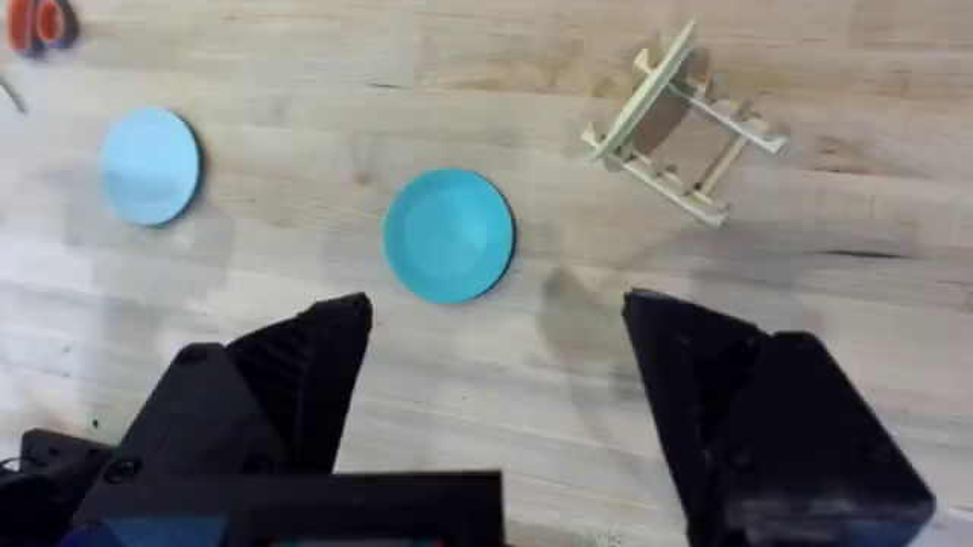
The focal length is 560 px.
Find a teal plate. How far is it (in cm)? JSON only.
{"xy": [449, 236], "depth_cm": 47.6}
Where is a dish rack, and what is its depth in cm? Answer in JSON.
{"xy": [681, 129], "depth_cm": 43.5}
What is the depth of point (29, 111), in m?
0.587
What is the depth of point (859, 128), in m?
0.407
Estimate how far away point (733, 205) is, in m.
0.428
